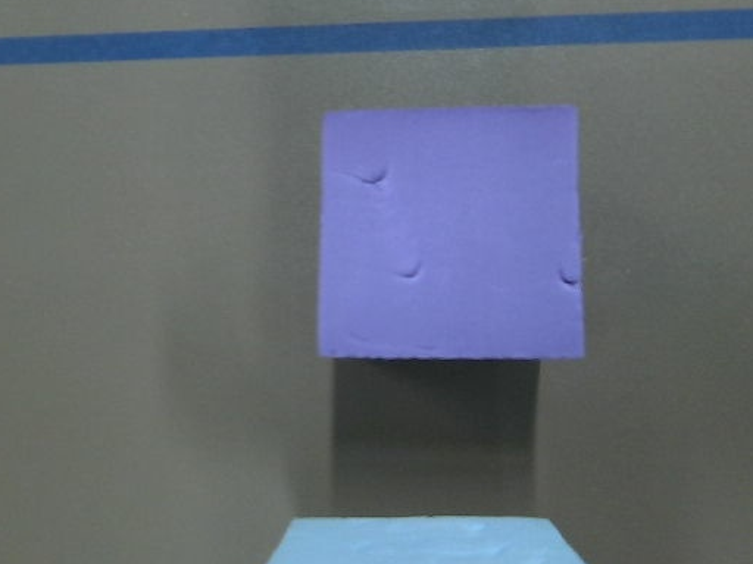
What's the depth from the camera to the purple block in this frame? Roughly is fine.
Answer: 0.16 m
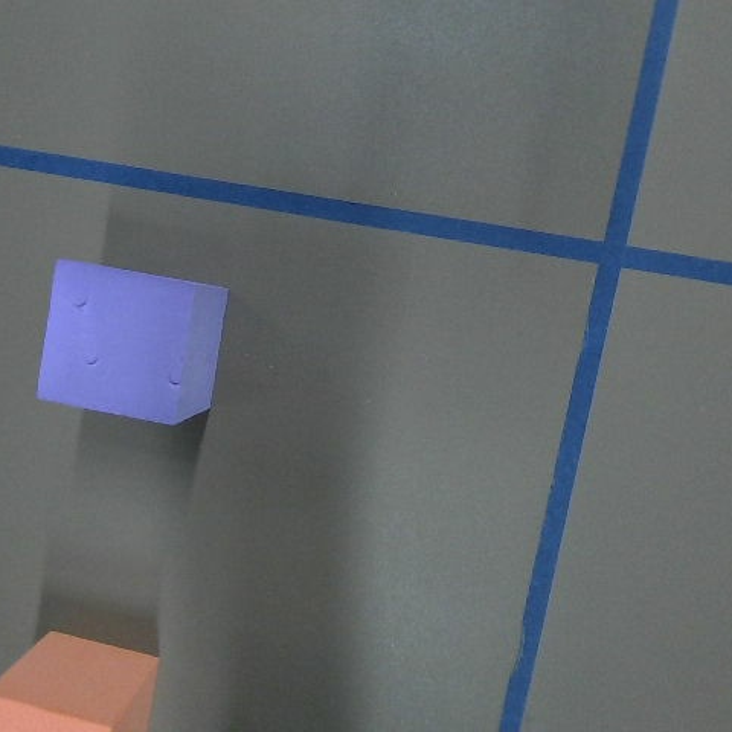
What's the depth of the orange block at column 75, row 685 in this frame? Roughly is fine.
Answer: 0.33 m
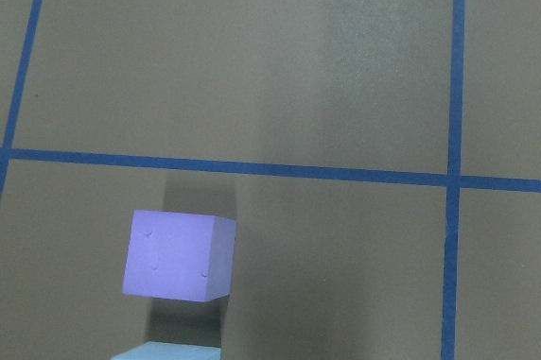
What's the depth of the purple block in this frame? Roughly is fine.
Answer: 0.31 m
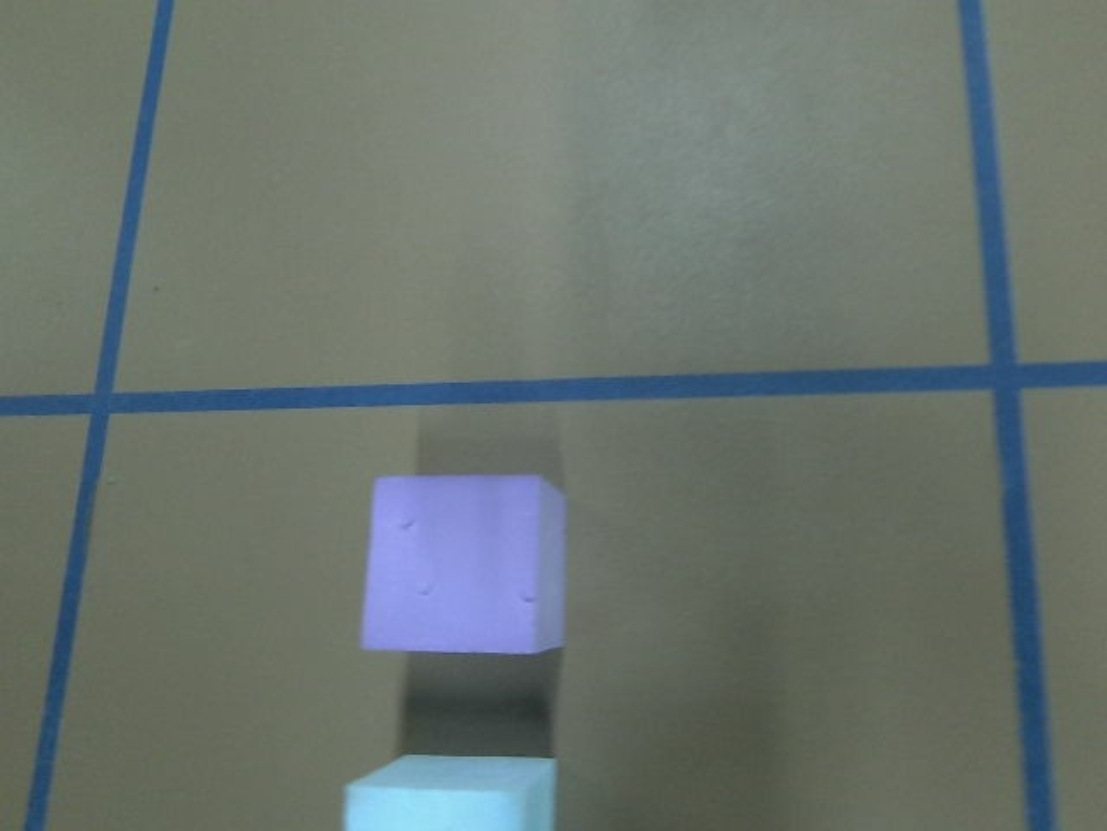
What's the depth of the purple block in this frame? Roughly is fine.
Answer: 0.28 m
